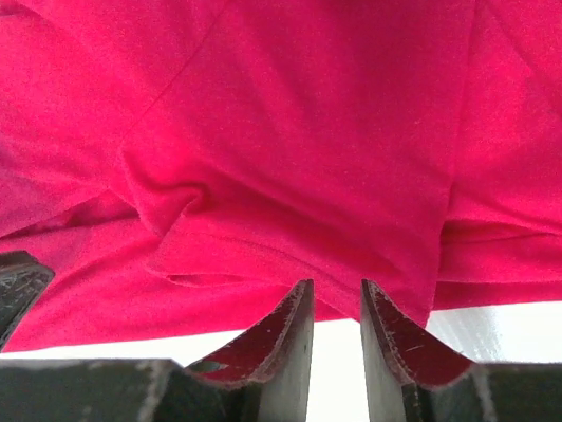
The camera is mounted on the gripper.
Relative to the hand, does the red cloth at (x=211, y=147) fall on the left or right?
Easy: left.
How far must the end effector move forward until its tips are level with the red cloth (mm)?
81 millimeters along the approach axis.
